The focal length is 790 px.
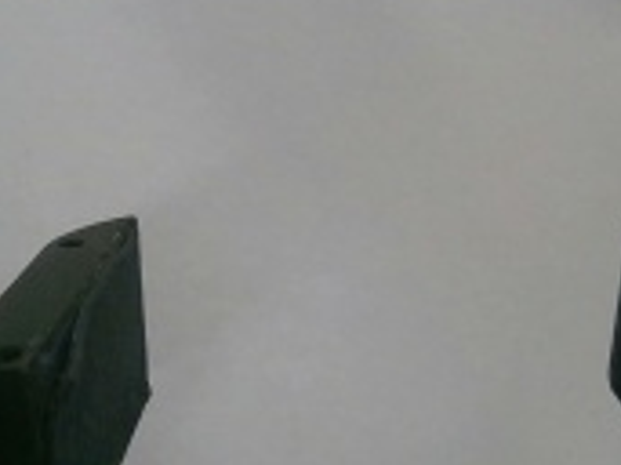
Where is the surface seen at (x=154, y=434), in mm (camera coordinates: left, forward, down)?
(30, 150, 39)

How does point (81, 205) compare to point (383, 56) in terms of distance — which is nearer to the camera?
point (81, 205)

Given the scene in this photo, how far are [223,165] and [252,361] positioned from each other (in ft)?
0.164

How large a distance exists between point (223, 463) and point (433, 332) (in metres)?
0.068

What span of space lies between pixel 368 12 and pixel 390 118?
1.61 inches

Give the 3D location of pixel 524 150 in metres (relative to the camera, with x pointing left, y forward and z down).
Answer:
(-0.069, 0.255, -0.026)

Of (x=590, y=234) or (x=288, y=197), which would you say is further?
(x=590, y=234)

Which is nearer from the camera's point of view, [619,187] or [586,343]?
[586,343]

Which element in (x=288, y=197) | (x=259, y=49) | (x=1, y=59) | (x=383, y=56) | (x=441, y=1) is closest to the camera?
(x=1, y=59)

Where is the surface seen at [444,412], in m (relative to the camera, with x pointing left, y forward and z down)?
(-0.032, 0.188, 0.043)

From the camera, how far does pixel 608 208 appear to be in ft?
0.866

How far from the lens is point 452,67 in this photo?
0.258m

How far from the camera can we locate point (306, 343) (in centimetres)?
17.8

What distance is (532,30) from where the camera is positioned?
29.5 centimetres

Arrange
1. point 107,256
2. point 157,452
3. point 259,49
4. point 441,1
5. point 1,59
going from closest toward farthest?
1. point 107,256
2. point 157,452
3. point 1,59
4. point 259,49
5. point 441,1

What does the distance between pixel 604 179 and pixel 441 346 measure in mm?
111

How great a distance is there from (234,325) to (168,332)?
15 millimetres

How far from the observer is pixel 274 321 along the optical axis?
6.93 inches

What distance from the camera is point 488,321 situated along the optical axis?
0.210m

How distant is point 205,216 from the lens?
18.1 cm

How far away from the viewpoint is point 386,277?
0.199m

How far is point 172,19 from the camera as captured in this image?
206 mm

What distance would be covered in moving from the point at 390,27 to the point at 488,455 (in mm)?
136
